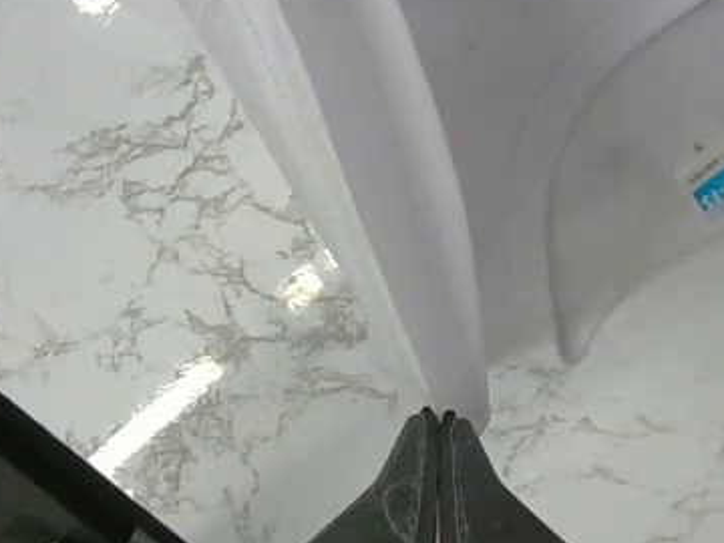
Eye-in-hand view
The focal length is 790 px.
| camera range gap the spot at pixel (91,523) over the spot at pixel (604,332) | 11.4 cm |
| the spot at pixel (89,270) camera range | 35.8 cm |
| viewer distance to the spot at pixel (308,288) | 33.7 cm |
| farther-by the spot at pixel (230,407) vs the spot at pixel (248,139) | 5.8 cm |
